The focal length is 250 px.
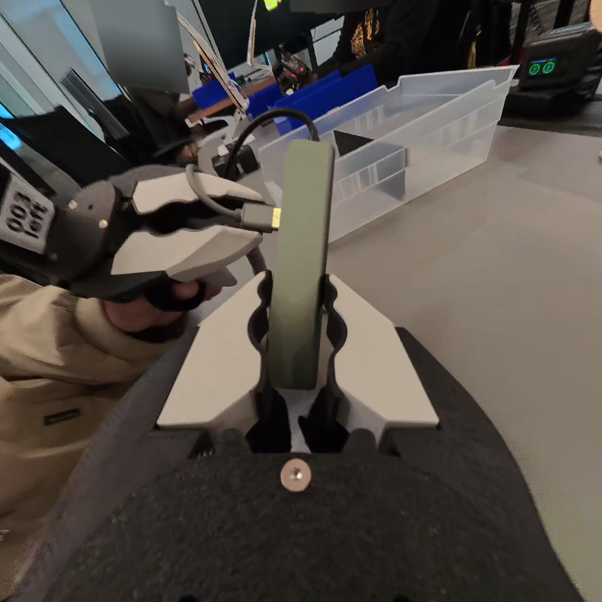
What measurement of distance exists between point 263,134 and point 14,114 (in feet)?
15.208

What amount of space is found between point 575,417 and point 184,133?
245.3cm

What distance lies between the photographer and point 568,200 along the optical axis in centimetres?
26.5

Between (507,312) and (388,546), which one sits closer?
(388,546)

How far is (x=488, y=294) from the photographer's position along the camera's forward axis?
22.3 centimetres

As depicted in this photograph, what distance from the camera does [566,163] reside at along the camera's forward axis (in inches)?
11.94

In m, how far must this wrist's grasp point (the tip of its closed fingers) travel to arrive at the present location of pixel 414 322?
0.134

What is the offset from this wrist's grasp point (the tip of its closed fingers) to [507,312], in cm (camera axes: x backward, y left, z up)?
(-5.5, -17.0, -2.5)

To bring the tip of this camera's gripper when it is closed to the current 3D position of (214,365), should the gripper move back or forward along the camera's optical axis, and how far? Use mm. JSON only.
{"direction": "back", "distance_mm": 74}

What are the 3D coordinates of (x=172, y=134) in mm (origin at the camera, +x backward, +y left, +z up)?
(-1872, 951, 1230)

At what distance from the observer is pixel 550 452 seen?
145 millimetres

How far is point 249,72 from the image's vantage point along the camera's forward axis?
134.06 inches

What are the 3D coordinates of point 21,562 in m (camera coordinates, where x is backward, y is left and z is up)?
(-0.190, 0.211, -0.197)

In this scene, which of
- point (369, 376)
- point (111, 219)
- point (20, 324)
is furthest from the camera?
point (20, 324)

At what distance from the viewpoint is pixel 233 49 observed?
2822 millimetres

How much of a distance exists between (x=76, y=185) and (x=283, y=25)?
3.215 m

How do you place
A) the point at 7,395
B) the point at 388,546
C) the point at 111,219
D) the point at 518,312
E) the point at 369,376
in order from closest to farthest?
the point at 388,546 → the point at 369,376 → the point at 111,219 → the point at 518,312 → the point at 7,395

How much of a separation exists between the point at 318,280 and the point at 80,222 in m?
0.161

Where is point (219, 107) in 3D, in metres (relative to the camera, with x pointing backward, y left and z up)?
(-1.533, 0.494, 1.175)

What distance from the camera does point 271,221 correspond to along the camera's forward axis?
0.454ft

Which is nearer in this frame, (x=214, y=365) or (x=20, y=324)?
(x=214, y=365)

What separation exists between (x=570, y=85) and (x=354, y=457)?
1.992ft

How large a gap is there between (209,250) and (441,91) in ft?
1.496

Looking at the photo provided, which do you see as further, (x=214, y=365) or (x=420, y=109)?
(x=420, y=109)

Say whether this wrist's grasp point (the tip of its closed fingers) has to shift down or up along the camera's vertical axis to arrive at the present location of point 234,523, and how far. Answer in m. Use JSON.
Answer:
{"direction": "down", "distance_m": 0.053}

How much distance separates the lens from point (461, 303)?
0.743ft

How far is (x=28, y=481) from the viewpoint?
0.223 m
